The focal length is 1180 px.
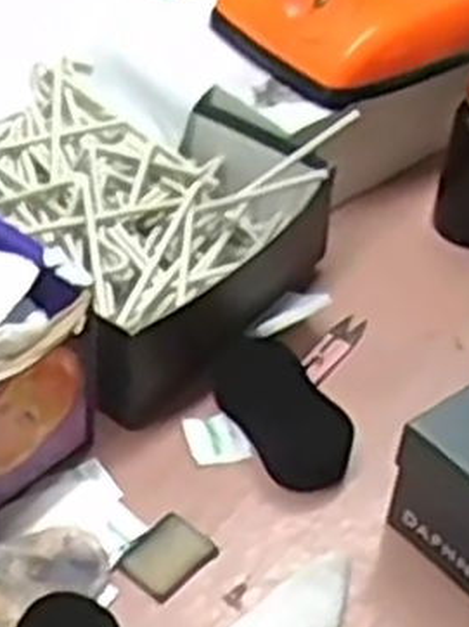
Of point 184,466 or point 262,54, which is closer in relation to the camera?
point 184,466

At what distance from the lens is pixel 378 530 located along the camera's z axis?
0.821m

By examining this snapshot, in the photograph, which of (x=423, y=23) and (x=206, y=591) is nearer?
(x=206, y=591)

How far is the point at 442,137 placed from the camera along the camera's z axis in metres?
1.071

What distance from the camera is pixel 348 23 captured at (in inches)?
39.17

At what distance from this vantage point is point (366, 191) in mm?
1051

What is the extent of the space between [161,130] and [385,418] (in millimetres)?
324

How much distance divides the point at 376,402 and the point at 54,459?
0.255 m

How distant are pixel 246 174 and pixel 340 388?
0.208 meters

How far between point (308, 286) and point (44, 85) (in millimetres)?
290

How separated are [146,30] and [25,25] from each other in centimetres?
10.4

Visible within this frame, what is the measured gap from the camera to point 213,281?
0.925m

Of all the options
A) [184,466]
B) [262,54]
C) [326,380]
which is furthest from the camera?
[262,54]

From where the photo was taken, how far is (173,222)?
96.5 cm

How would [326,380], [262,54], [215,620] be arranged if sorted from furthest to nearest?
[262,54], [326,380], [215,620]

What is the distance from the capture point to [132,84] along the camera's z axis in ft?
3.410

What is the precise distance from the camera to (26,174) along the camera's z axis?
978 mm

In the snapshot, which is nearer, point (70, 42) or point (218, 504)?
point (218, 504)

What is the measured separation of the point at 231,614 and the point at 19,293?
0.252 m

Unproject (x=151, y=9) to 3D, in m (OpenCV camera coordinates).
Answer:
(-0.073, -0.262, 1.064)

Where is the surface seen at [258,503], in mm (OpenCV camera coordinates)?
(17, 135, 833)

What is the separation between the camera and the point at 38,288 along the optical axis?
0.779 meters

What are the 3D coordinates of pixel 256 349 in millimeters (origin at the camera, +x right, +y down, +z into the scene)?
(17, 28, 908)
